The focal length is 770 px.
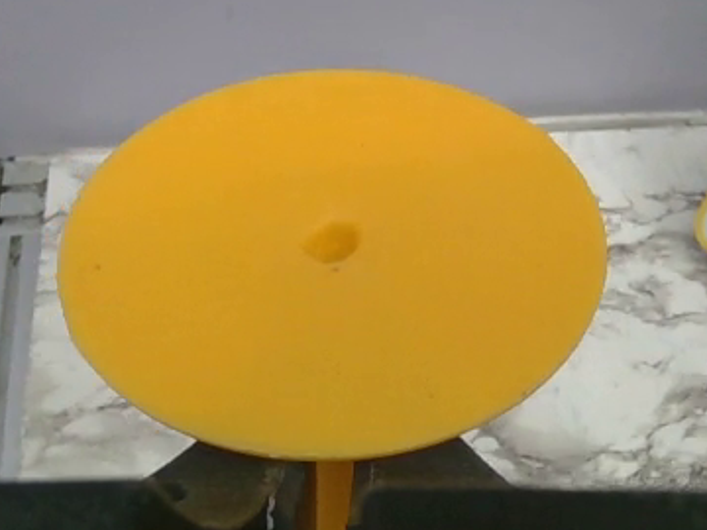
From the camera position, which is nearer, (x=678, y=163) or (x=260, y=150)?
(x=260, y=150)

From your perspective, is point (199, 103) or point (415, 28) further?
point (415, 28)

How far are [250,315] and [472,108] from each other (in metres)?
0.051

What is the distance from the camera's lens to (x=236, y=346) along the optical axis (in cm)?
9.3

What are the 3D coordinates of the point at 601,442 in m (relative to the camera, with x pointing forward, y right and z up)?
(0.519, 0.169, -0.121)

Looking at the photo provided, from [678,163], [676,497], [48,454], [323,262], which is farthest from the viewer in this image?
[678,163]

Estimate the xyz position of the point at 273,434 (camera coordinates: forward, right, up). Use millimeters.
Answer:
(85, -9, -19)

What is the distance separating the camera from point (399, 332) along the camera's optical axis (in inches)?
3.67

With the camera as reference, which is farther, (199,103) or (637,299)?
(637,299)

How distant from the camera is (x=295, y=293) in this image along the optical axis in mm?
98

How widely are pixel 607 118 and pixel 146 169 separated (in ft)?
2.024

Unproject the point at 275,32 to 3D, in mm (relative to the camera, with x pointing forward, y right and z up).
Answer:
(551, -55, 167)

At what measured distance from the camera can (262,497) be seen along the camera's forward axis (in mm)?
74

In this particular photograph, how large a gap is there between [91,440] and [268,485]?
46.2 cm

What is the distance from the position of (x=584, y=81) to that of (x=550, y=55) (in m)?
0.049

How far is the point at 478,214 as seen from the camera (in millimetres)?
106

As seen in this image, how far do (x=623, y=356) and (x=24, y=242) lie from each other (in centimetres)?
45.3

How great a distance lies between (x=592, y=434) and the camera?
0.521 meters

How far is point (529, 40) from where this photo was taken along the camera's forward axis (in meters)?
0.585

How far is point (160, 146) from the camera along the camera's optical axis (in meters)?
0.118

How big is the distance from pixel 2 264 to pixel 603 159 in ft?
1.598

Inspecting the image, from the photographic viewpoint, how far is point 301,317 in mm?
95

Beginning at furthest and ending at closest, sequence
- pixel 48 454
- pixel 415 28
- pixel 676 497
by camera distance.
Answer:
pixel 415 28
pixel 48 454
pixel 676 497
